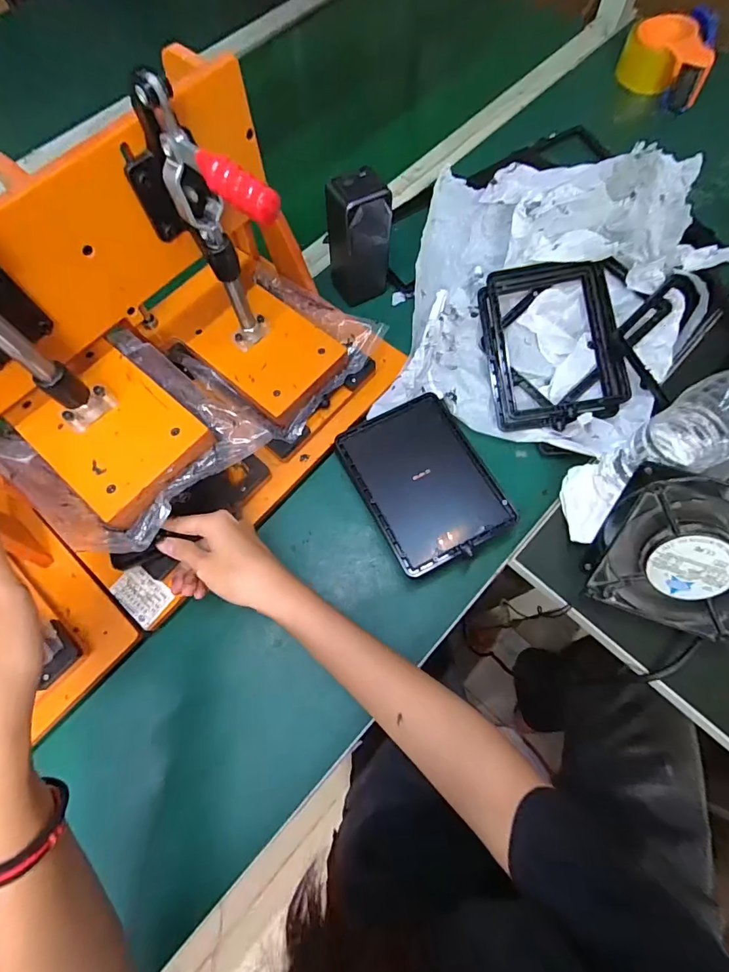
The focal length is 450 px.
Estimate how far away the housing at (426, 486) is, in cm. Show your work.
Edge pixels: (387, 411), (471, 556)
Real size ~ 16.5 cm
Apparent size = sqrt((471 - 387)**2 + (556 - 411)**2) = 168 px
Depth = focal length * real size / apparent size = 450 * 16.5 / 168 = 44.2 cm
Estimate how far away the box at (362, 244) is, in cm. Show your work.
Edge pixels: (357, 170), (365, 303)
Real size ~ 14.8 cm
Apparent size = sqrt((365 - 357)**2 + (303 - 170)**2) = 133 px
Depth = focal length * real size / apparent size = 450 * 14.8 / 133 = 50.1 cm
